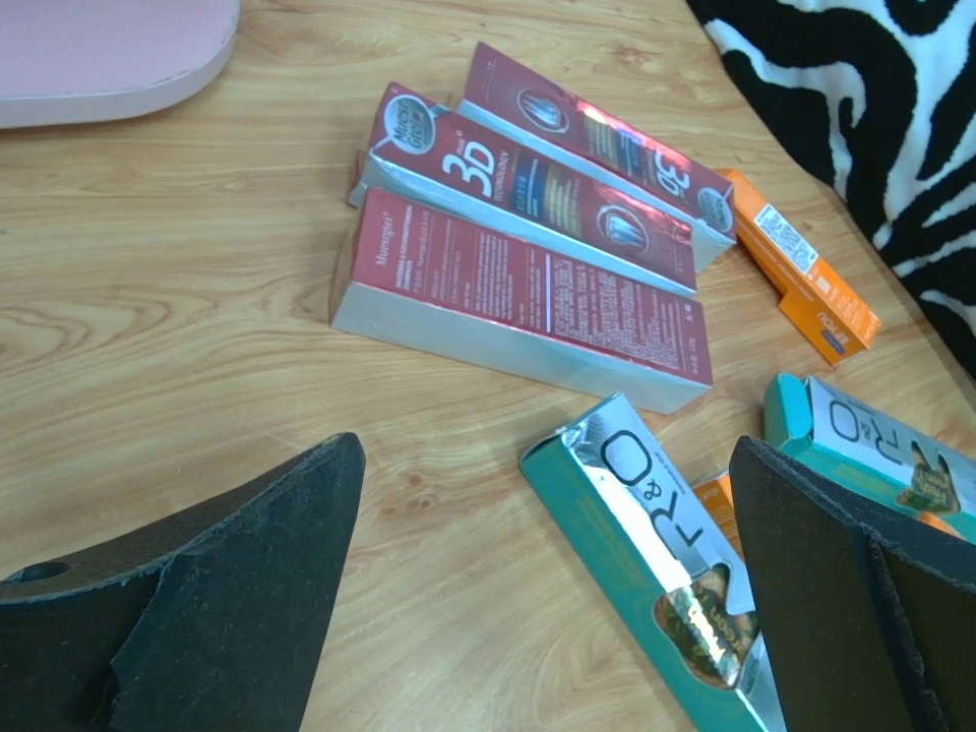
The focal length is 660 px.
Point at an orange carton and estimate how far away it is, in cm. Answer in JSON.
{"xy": [820, 303], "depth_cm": 46.7}
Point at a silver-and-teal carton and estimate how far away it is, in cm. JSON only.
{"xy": [654, 547], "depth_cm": 28.8}
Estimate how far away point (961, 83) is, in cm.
53.7
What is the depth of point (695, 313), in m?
0.375
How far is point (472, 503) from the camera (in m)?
0.300
